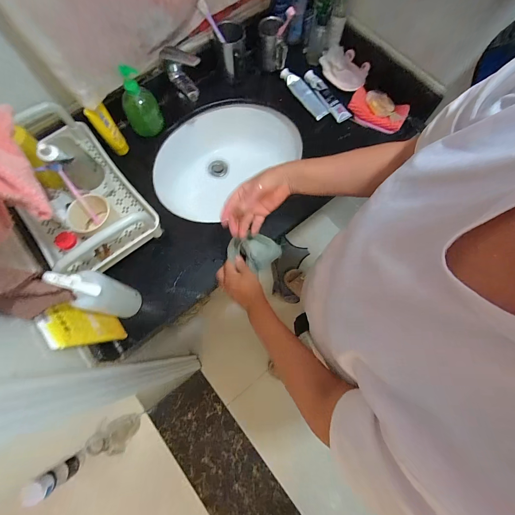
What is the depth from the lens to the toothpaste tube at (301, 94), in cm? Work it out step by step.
Edges: (282, 69), (324, 116)
Physical span across the view ≈ 17.9 cm
Apparent span = √((324 − 282)² + (116 − 69)²) = 63 px
Focal length ≈ 280 px
Distance = focal length × physical span ÷ apparent span = 280 × 17.9 ÷ 63 = 79.6 cm
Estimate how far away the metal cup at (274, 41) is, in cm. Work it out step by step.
Edges: (270, 16), (276, 71)
Physical span across the view ≈ 15.4 cm
Apparent span = √((276 − 270)² + (71 − 16)²) = 55 px
Distance = focal length × physical span ÷ apparent span = 280 × 15.4 ÷ 55 = 78.4 cm
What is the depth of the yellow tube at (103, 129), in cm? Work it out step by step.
Edges: (93, 108), (123, 155)
Physical span across the view ≈ 13.1 cm
Apparent span = √((123 − 93)² + (155 − 108)²) = 56 px
Distance = focal length × physical span ÷ apparent span = 280 × 13.1 ÷ 56 = 65.5 cm
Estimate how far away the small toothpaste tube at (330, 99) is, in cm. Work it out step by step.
Edges: (306, 72), (346, 120)
Physical span across the view ≈ 17.8 cm
Apparent span = √((346 − 306)² + (120 − 72)²) = 62 px
Distance = focal length × physical span ÷ apparent span = 280 × 17.8 ÷ 62 = 80.4 cm
